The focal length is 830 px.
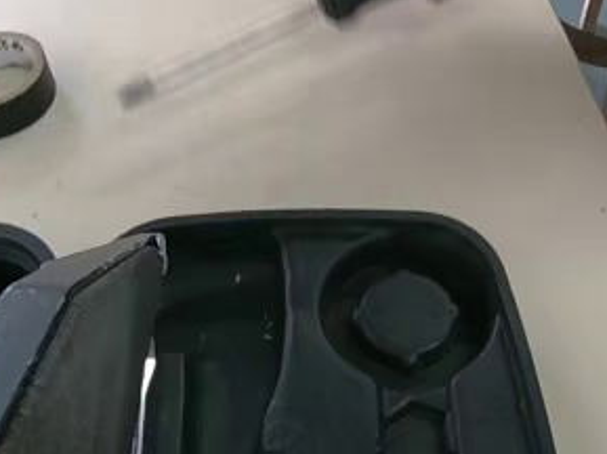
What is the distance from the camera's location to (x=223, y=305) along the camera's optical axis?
26.8 cm

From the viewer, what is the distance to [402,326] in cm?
26.1

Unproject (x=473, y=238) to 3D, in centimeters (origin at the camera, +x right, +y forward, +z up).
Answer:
(5.6, 26.7, -0.4)

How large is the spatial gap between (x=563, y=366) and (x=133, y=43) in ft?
0.75

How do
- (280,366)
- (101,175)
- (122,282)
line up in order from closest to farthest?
(122,282), (280,366), (101,175)

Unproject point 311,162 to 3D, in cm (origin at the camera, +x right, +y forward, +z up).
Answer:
(0.4, 32.2, 2.5)

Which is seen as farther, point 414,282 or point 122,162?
point 122,162

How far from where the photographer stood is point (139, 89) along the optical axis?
351mm

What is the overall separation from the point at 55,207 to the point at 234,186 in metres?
0.07

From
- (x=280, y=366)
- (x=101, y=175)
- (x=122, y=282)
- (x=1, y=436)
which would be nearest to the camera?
(x=1, y=436)

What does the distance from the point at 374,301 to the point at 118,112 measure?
144 millimetres

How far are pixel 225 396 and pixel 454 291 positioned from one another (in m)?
0.08

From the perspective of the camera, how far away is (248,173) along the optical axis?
0.32 m

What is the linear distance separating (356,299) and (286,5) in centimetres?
16.6

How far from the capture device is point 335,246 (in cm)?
27.3

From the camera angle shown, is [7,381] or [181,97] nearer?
[7,381]

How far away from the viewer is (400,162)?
323 millimetres

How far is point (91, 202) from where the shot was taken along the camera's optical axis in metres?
0.32

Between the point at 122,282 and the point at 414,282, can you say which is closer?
the point at 122,282

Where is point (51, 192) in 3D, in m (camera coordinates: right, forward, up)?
(-0.095, 0.323, 0.014)

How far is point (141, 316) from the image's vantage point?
98mm

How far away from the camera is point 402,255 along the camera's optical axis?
27.7 cm

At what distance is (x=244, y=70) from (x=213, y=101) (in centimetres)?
2.2
